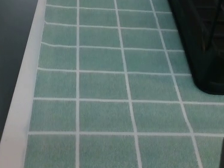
does the table @ [97, 100] exceed 900 mm in distance from the camera
Reply YES or NO.
=> NO
Tell me the distance from the viewpoint to point [107, 29]. [mm]
=> About 461 mm
I need to know which is nearer the camera, point [120, 10] or point [114, 98].
=> Point [114, 98]
Estimate how far from the lens point [109, 108] is. [mm]
=> About 364 mm
Depth estimate for point [84, 50], please. [mm]
=> About 424 mm
